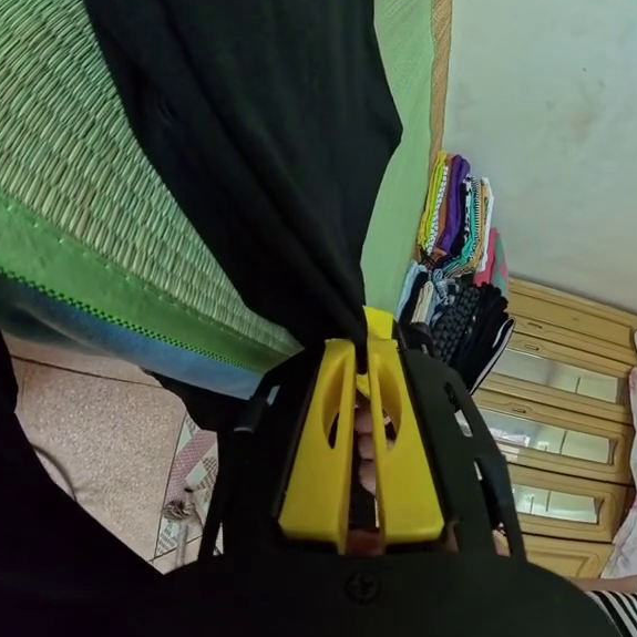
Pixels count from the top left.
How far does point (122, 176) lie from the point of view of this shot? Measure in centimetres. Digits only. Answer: 9.8
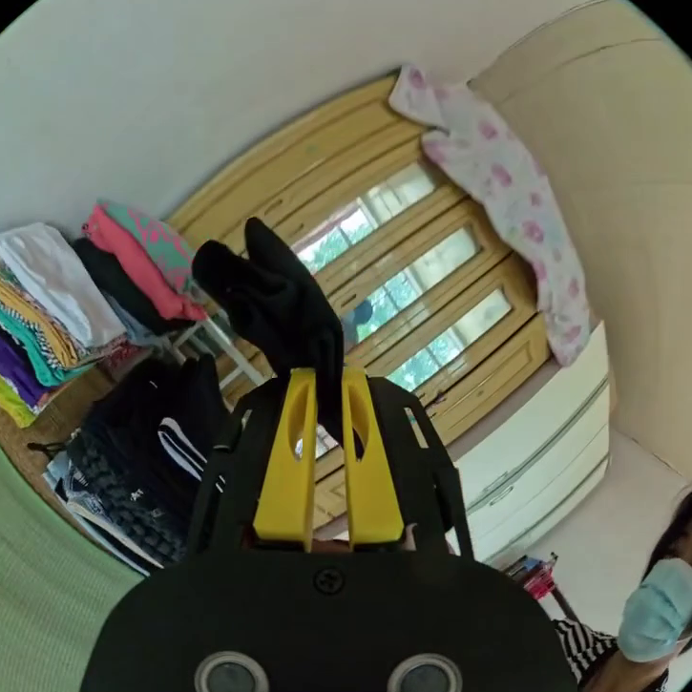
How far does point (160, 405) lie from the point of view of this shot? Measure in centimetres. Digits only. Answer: 33.9
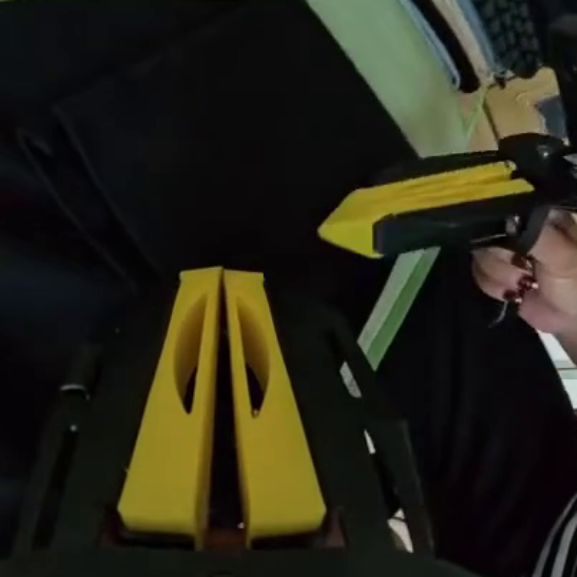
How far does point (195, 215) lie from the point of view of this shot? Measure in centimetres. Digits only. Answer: 23.3
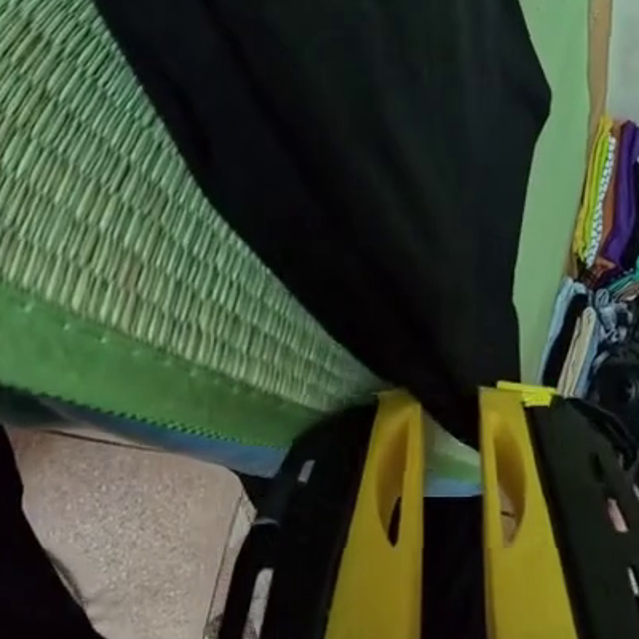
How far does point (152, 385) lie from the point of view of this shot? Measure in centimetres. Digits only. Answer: 11.9
